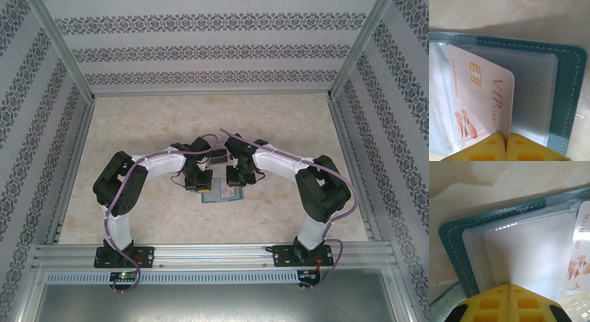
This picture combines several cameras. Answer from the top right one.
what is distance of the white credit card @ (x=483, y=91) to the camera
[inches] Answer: around 3.5 inches
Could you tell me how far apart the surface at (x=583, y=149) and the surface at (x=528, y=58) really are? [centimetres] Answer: around 7.8 centimetres
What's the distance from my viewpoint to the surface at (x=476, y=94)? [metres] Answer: around 0.095 metres
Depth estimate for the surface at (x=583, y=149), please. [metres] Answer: around 0.119 metres
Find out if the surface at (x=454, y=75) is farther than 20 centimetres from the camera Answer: no
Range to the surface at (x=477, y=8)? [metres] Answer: around 0.093 metres
